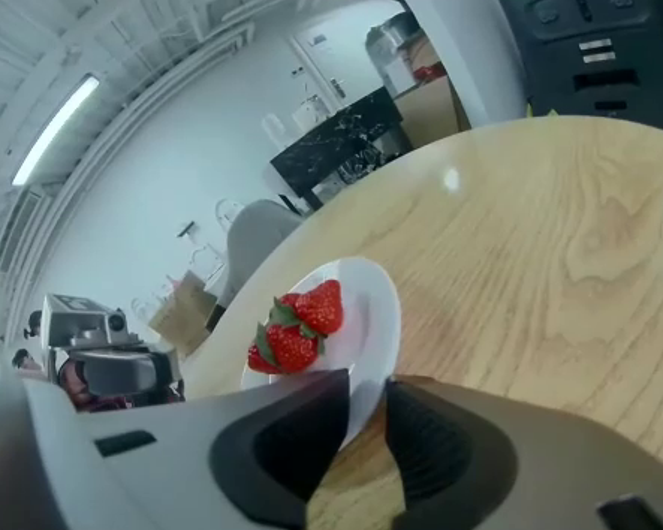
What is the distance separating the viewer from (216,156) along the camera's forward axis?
2.556 m

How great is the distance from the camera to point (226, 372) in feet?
0.726

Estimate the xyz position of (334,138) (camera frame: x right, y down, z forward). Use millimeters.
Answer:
(1, -402, 661)

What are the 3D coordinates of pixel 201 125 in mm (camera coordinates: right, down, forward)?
(-1659, -1693, 2374)

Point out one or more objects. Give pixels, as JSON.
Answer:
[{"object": "plate", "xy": [368, 321]}]

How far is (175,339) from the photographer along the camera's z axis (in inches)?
96.50

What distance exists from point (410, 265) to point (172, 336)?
3.133 metres

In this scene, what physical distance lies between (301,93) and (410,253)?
3411 millimetres

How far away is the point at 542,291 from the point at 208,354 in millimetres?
350

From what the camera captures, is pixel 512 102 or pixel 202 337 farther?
pixel 202 337

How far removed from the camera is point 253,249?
2.714 feet

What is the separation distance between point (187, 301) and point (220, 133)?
80.31 inches

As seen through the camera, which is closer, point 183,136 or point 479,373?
point 479,373

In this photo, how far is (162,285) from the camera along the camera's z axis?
9.051 ft

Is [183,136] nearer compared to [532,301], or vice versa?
[532,301]

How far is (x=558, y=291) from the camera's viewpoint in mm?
74

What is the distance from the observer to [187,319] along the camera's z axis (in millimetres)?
2400

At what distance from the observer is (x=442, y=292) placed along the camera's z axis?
0.401 feet
